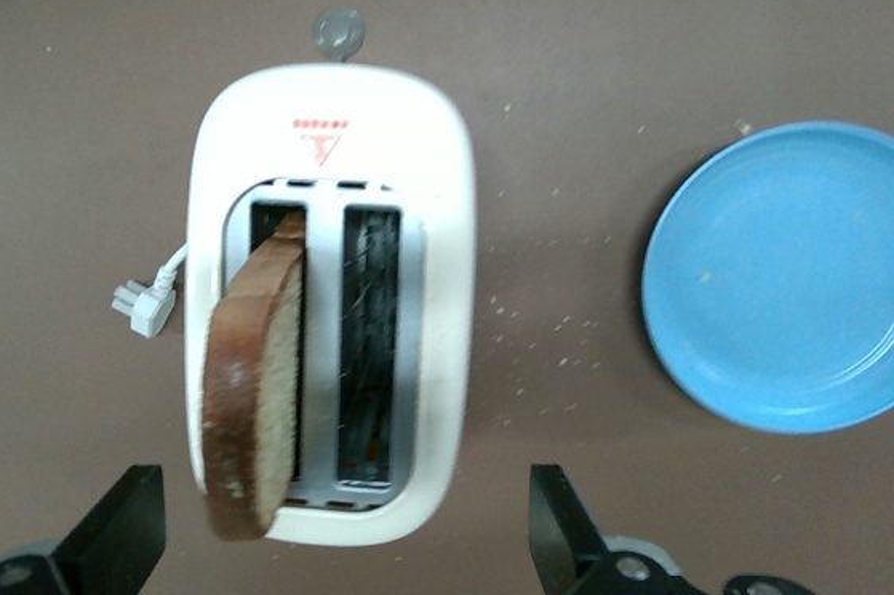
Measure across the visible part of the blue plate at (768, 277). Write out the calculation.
Physical size ≈ 19.3 cm
Edge pixels: (767, 131), (767, 429)
Size in the image = 429 - 131 = 298 px
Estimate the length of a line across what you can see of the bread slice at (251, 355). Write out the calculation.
Physical size ≈ 11.1 cm
Edge pixels: (243, 538), (257, 248)
Size in the image = √((257 - 243)² + (538 - 248)²) = 290 px
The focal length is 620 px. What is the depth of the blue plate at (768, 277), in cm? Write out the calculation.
Distance = focal length × physical size / size in the image = 620 × 19.3 / 298 = 40.2 cm
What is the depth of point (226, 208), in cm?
26.9
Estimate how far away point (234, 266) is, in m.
0.27
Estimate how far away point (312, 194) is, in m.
0.27
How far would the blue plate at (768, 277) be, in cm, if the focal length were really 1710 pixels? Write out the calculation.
Distance = focal length × physical size / size in the image = 1710 × 19.3 / 298 = 110.7 cm
